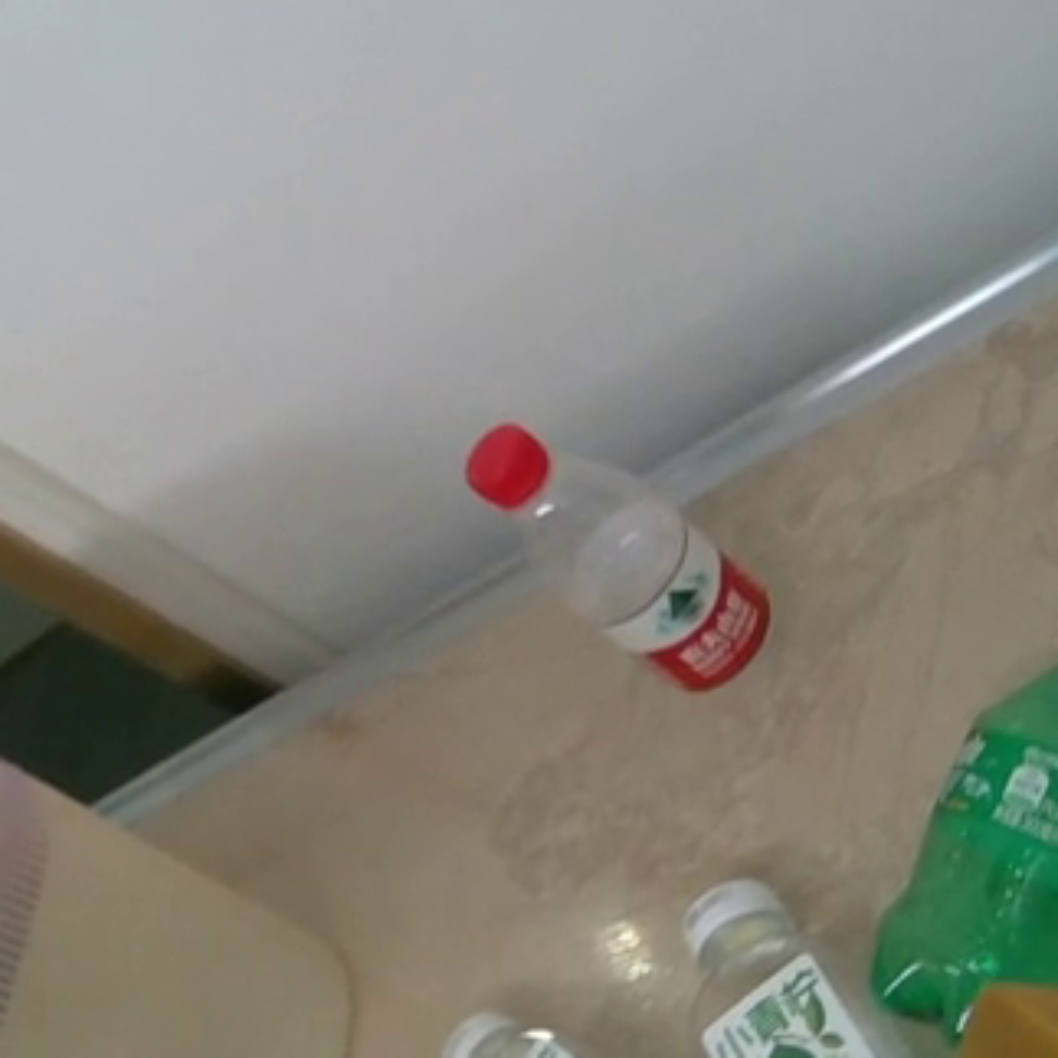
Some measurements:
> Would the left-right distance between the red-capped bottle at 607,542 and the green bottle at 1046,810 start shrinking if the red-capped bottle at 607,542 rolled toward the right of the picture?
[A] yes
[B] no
A
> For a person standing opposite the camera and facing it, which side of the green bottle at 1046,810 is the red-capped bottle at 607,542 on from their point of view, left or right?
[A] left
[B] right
B
